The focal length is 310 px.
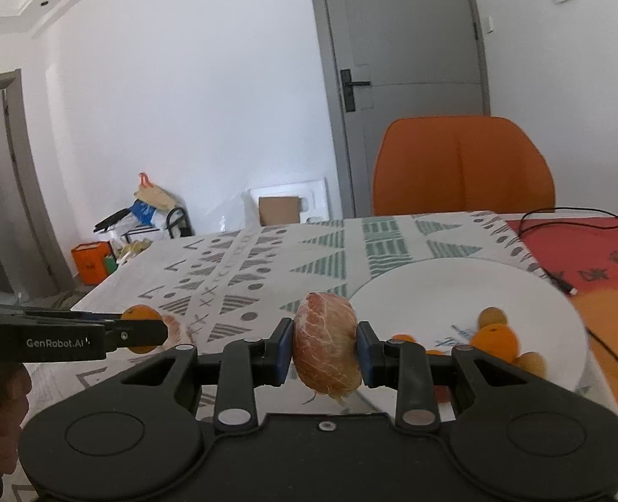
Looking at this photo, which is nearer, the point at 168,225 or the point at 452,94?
the point at 452,94

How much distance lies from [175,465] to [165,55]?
214.1cm

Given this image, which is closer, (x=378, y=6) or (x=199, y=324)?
(x=199, y=324)

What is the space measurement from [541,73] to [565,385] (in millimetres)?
1234

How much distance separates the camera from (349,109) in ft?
5.059

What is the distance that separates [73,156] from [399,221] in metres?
2.590

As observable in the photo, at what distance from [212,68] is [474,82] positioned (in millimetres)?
1469

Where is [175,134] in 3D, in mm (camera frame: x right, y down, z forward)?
(-848, -728, 1758)

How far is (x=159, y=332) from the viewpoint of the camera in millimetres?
198

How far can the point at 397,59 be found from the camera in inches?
54.22

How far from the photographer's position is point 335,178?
1.731m

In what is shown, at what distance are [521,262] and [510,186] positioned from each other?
46.6 centimetres

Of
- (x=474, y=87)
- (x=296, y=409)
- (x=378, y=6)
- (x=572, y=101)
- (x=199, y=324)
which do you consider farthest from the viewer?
(x=474, y=87)

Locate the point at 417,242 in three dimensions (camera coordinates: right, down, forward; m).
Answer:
(0.152, -0.012, 0.424)

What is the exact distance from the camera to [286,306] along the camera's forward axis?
1.120 feet

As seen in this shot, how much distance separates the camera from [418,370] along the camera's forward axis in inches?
2.97

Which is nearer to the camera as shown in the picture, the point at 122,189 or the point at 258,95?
the point at 258,95

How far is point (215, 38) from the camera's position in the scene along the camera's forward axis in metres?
1.469

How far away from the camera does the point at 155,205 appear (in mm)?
1786

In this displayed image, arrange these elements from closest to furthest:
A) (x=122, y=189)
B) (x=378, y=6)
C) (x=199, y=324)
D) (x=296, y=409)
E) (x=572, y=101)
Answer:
(x=296, y=409) < (x=199, y=324) < (x=572, y=101) < (x=378, y=6) < (x=122, y=189)

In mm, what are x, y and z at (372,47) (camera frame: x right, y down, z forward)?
(317, -1062, 1373)

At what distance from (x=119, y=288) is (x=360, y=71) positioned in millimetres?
1516

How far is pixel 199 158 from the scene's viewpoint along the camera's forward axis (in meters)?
1.806
